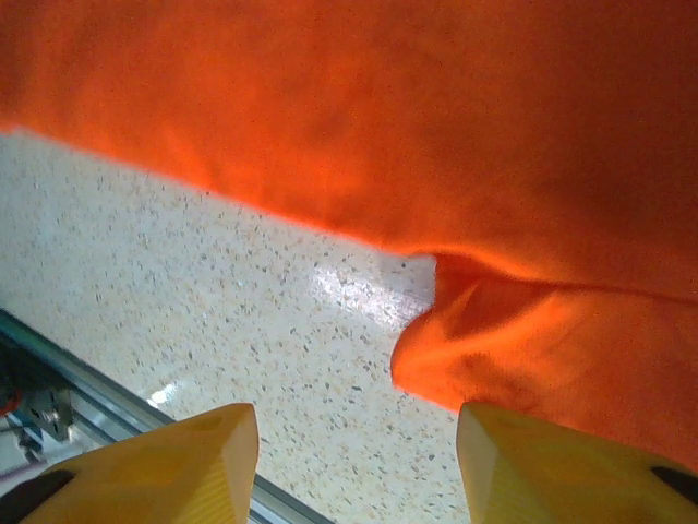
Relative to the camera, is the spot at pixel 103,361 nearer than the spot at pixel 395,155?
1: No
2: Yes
1: No
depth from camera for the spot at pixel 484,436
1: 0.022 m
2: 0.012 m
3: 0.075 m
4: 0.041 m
3: 0.075 m
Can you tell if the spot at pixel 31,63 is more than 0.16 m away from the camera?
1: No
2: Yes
2: Yes
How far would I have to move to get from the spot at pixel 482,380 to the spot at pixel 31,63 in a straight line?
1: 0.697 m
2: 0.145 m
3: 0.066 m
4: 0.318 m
4: 0.318 m
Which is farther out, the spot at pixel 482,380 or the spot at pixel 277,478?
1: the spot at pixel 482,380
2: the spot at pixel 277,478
2: the spot at pixel 277,478
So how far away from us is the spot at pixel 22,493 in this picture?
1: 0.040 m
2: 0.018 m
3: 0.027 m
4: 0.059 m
4: 0.059 m
